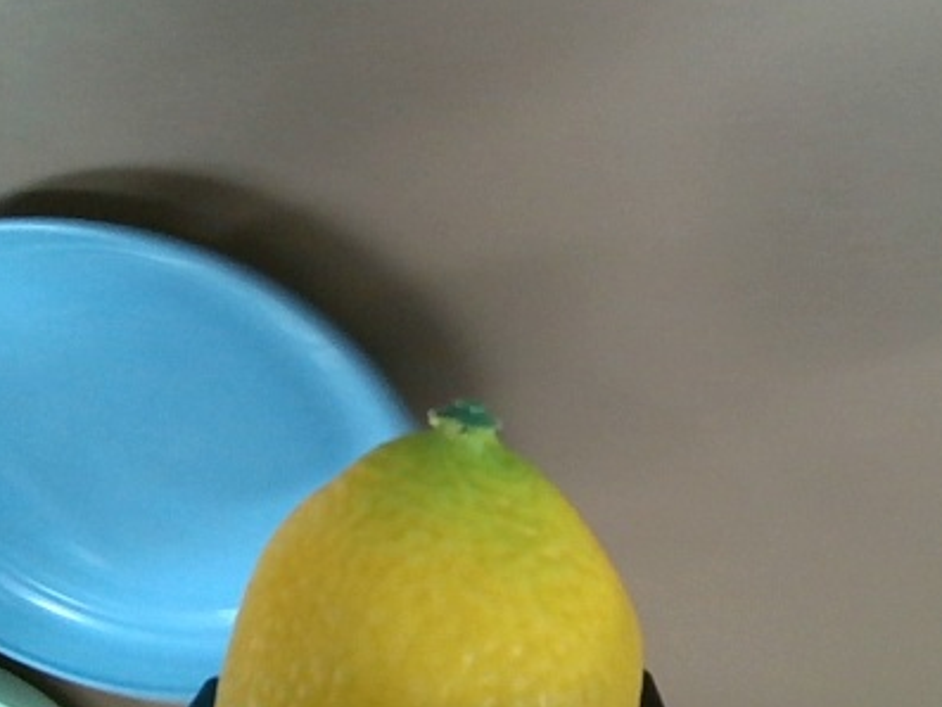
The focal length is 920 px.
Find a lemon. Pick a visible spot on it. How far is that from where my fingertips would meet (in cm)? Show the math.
Where the fingertips would meet: pixel (429, 705), depth ≈ 16.4 cm
Lemon: pixel (428, 693), depth ≈ 11.4 cm
Forward = object depth − fingertip depth = 11.4 − 16.4 = -5.0 cm
Right of the fingertips ≈ 0.3 cm
Down from the fingertips ≈ -2.0 cm
Straight-line distance = √(forward² + right² + down²) = √((-5.0)² + 0.3² + (-2.0)²) = 5.4 cm
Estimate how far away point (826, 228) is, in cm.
24.7
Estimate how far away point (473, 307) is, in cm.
27.0
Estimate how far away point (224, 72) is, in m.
0.237
